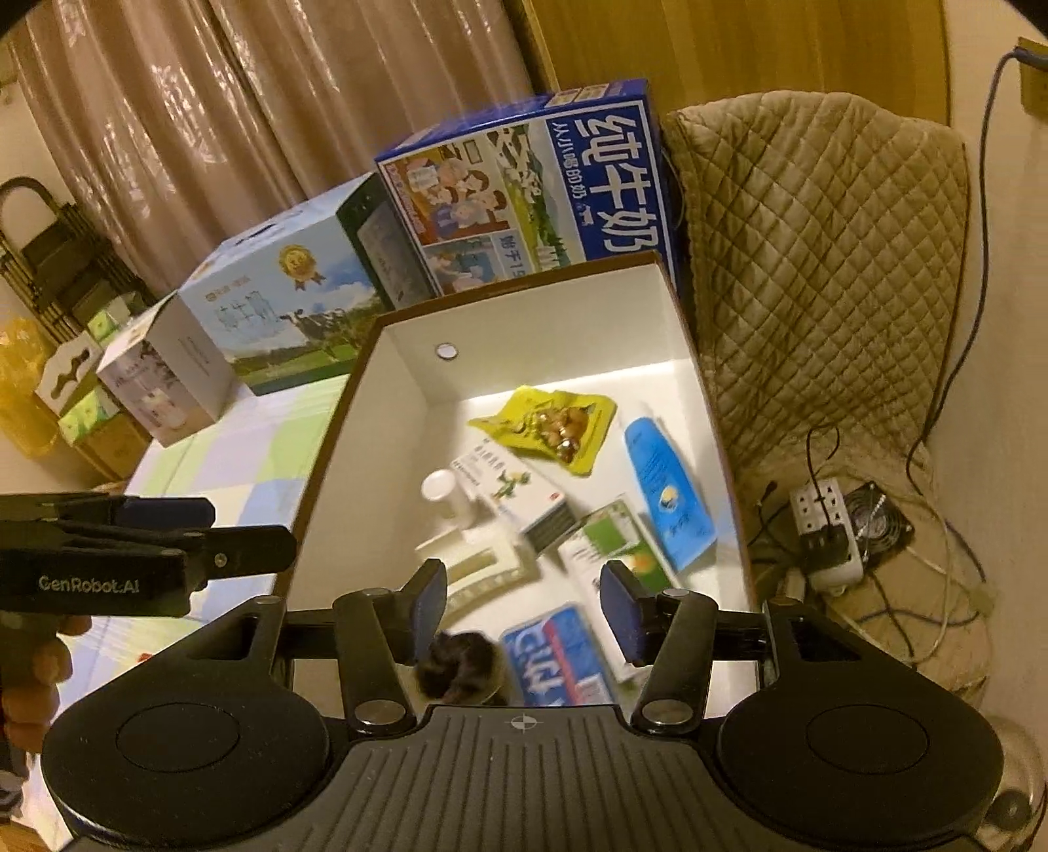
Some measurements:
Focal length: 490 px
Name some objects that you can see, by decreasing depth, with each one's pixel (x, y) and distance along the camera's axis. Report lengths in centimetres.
white power strip: [809, 506], 57.0 cm
beige quilted chair: [826, 232], 43.9 cm
white open box: [615, 328], 40.3 cm
yellow snack packet: [570, 428], 39.5 cm
white plastic bottle: [441, 487], 35.4 cm
beige plastic part: [479, 571], 33.5 cm
blue tube: [683, 526], 30.2 cm
dark brown fuzzy object: [460, 668], 27.3 cm
blue packet: [554, 659], 26.3 cm

